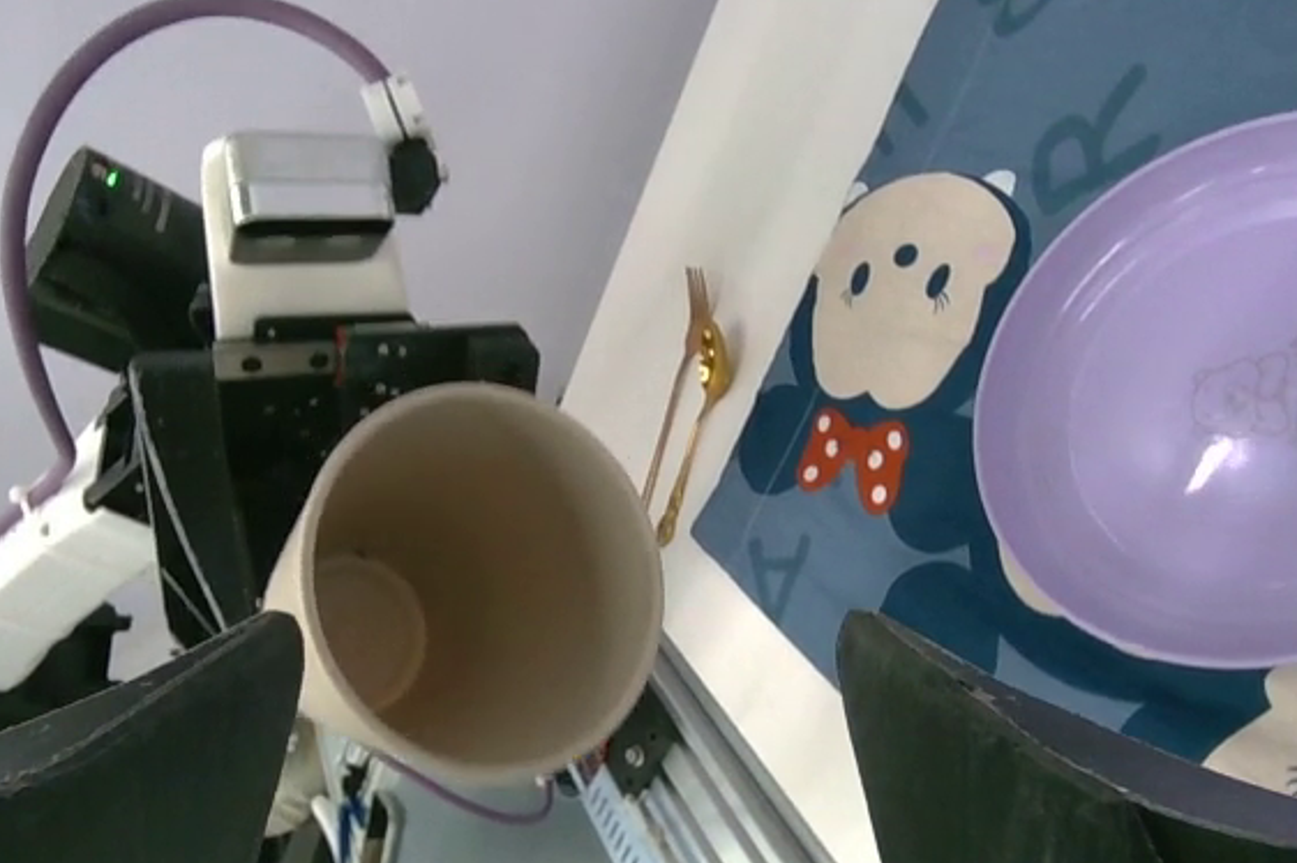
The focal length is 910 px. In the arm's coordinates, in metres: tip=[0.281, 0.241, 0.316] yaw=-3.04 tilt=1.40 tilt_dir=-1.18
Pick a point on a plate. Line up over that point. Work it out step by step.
Plate: at (1152, 404)
Going straight down, the gripper lands: right of the image
Gap right in the image ≈ -0.026 m
Gap up in the image ≈ 0.133 m
Image right, in the arm's axes = (cos(yaw), sin(yaw)) = (cos(-3.04), sin(-3.04)) = (-0.995, -0.101)
Image up, in the arm's axes = (-sin(yaw), cos(yaw)) = (0.101, -0.995)
Move = gap right * image right + gap up * image up = -0.026 * (-0.995, -0.101) + 0.133 * (0.101, -0.995) = (0.039, -0.130) m
Goal = tip + move = (0.281, 0.241) + (0.039, -0.130) = (0.320, 0.111) m
Distance to move = sqrt(0.039^2 + (-0.130)^2) = 0.136 m
Already lined up (within 0.02 m)? 0.136 >= 0.02, so no
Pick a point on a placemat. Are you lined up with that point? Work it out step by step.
Placemat: at (1069, 63)
Going straight down, the gripper lands: right of the image
Gap right in the image ≈ -0.023 m
Gap up in the image ≈ 0.312 m
Image right, in the arm's axes = (cos(yaw), sin(yaw)) = (cos(-3.04), sin(-3.04)) = (-0.995, -0.101)
Image up, in the arm's axes = (-sin(yaw), cos(yaw)) = (0.101, -0.995)
Move = gap right * image right + gap up * image up = -0.023 * (-0.995, -0.101) + 0.312 * (0.101, -0.995) = (0.054, -0.308) m
Goal = tip + move = (0.281, 0.241) + (0.054, -0.308) = (0.335, -0.067) m
Distance to move = sqrt(0.054^2 + (-0.308)^2) = 0.313 m
Lined up (within 0.02 m)? 0.313 >= 0.02, so no
